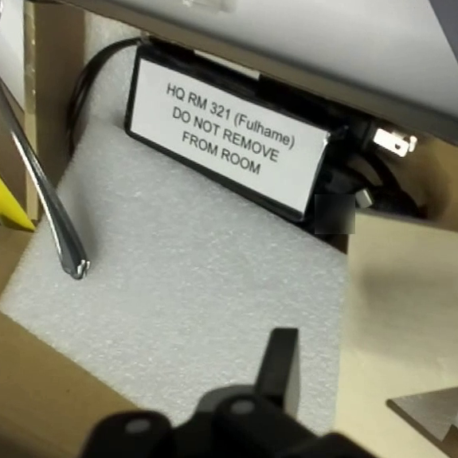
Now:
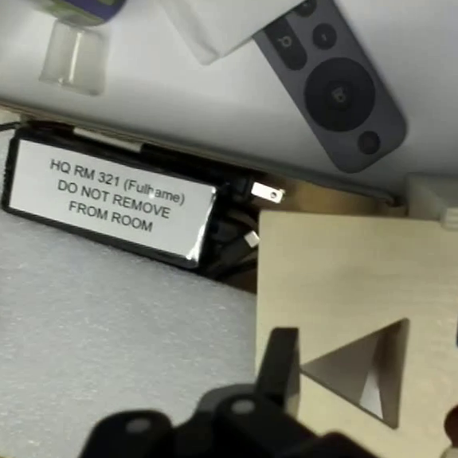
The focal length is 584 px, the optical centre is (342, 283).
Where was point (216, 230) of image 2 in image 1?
[329, 180]
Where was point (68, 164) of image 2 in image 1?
[182, 90]
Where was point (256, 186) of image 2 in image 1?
[379, 134]
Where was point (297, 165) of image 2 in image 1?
[443, 109]
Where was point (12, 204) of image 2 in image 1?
[132, 127]
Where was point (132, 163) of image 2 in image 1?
[244, 95]
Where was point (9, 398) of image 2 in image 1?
[114, 327]
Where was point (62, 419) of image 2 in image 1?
[155, 357]
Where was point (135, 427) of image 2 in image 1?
on the gripper
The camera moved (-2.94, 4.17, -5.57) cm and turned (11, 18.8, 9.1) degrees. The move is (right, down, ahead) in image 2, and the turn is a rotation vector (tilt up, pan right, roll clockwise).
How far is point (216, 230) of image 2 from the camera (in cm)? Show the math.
Same point in image 1: (329, 180)
Lens distortion: small
With the camera's turn undone = (329, 180) rotated by (-11, -18.8, -9.1) degrees = (122, 310)
Shift in x = 122 - 216 = -94 px
Pixels from centre = 122 - 342 = -220 px
Depth = (focal length * move right - pixels from centre * move ahead) / shift = (584 * (-2.94) - (-220) * (-5.57)) / (-94) = (-1716.96 - 1225.4) / (-94) = -2942.36 / (-94) = 31.3 cm
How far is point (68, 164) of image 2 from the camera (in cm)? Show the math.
Same point in image 1: (182, 90)
Lens distortion: small
With the camera's turn undone = (182, 90) rotated by (-11, -18.8, -9.1) degrees = (-65, 234)
Shift in x = -65 - 68 = -133 px
Pixels from centre = -65 - 342 = -407 px
Depth = (focal length * move right - pixels from centre * move ahead) / shift = (584 * (-2.94) - (-407) * (-5.57)) / (-133) = (-1716.96 - 2266.99) / (-133) = -3983.95 / (-133) = 30.0 cm
